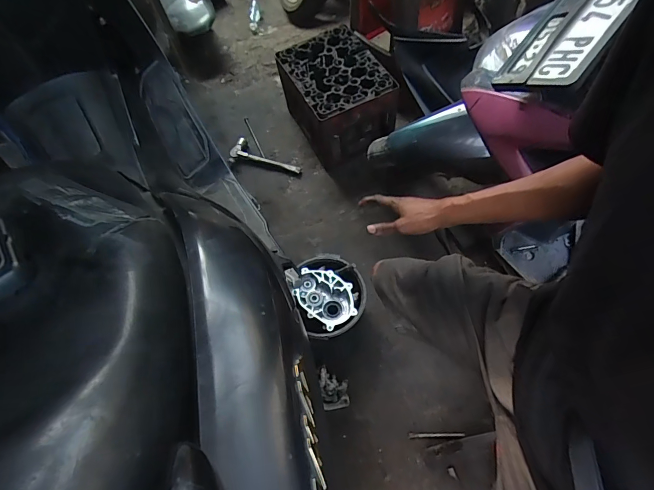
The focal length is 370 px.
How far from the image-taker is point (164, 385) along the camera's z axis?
0.853ft

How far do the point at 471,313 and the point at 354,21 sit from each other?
1.199m

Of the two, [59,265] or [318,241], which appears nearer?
[59,265]

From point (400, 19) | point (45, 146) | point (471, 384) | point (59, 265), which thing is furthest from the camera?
point (400, 19)

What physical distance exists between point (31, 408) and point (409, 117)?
1435 mm

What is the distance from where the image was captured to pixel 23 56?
0.697 metres

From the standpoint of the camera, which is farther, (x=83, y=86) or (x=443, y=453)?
(x=443, y=453)

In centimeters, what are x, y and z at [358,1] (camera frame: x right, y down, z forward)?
(10.9, -84.9, 130.5)

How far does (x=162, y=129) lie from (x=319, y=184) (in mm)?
572

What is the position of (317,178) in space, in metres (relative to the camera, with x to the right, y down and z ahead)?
(-0.037, -0.251, 1.412)

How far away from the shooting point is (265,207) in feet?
4.562

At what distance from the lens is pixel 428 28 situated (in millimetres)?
1288

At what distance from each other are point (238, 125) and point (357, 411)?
1207mm

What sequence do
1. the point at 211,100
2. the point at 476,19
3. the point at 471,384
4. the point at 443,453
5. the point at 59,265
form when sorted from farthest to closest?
the point at 211,100
the point at 476,19
the point at 471,384
the point at 443,453
the point at 59,265

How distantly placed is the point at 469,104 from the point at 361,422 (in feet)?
2.715

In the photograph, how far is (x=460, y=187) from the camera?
1.286 metres

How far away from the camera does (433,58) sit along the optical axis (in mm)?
1257

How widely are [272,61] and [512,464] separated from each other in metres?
1.819

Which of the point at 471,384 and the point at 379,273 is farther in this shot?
the point at 471,384

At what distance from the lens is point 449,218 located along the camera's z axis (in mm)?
541

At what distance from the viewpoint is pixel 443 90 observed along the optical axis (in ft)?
4.442

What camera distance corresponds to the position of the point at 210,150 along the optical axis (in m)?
1.055

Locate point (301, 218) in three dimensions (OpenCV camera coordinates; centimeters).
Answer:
(-9.3, -9.7, 134.8)
